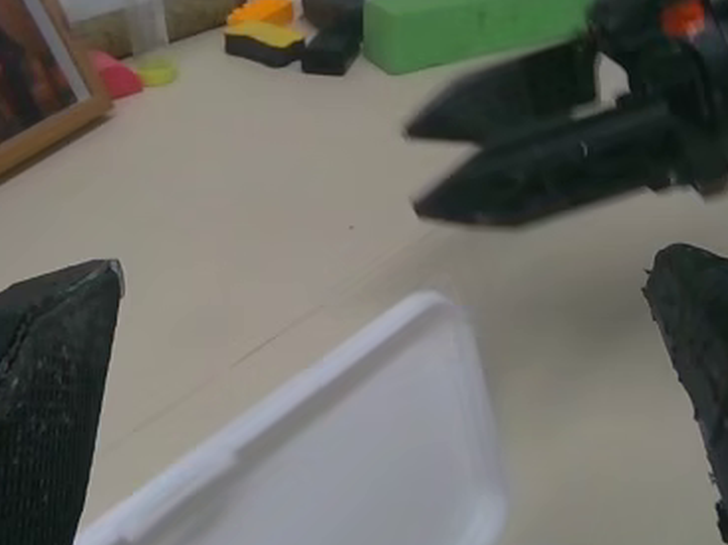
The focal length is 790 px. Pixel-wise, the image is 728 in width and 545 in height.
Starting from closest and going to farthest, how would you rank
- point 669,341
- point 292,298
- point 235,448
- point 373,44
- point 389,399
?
point 669,341, point 235,448, point 389,399, point 292,298, point 373,44

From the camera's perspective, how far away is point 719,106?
0.233 meters

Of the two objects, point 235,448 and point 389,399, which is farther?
point 389,399

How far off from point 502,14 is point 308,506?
56.0 centimetres

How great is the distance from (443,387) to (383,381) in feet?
0.077

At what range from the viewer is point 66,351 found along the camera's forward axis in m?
0.082

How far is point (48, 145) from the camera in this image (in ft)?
1.785

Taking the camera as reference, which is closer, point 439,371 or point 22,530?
point 22,530

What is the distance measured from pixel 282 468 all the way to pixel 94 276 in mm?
116

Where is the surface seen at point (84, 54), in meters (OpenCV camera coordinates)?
(-0.215, -0.168, 0.583)

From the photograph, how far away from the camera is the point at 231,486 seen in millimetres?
183

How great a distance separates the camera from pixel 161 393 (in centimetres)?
34.3

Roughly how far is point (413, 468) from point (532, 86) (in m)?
0.141

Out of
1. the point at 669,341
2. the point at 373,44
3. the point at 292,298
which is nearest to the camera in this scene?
the point at 669,341

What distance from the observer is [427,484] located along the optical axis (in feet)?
0.776

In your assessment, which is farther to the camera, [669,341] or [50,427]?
[669,341]

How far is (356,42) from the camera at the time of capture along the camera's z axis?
2.233ft

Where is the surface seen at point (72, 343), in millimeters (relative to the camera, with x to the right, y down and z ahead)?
(-31, 8, 84)

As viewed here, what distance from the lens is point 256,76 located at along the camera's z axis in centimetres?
66.4

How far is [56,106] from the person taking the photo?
559mm

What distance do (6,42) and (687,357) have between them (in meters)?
0.553

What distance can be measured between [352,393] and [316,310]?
0.180 meters

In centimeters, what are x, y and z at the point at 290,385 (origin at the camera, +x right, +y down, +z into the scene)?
(-1.8, 2.7, 19.2)
